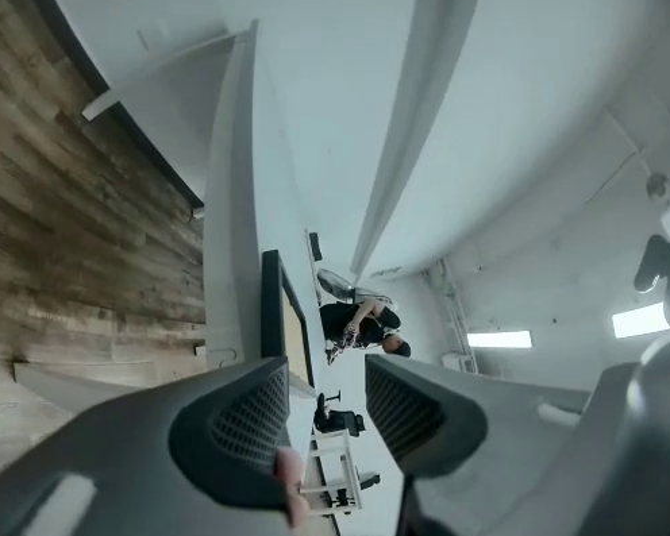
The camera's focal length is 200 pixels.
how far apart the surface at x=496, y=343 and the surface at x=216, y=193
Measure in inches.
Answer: 119.6 in.
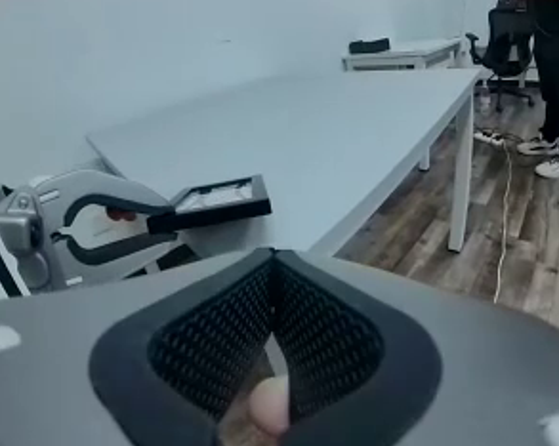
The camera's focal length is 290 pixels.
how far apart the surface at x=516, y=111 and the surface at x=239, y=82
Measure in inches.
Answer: 97.0 in.
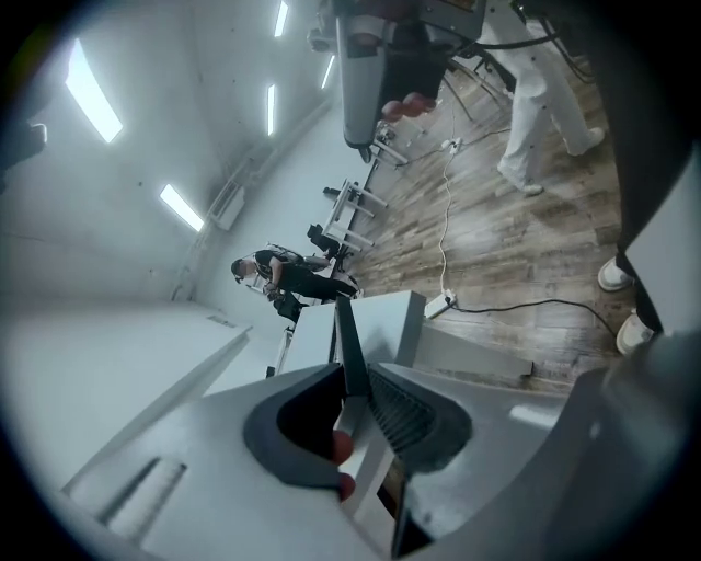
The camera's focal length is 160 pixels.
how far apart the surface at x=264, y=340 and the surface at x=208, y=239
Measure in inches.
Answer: 99.4 in.
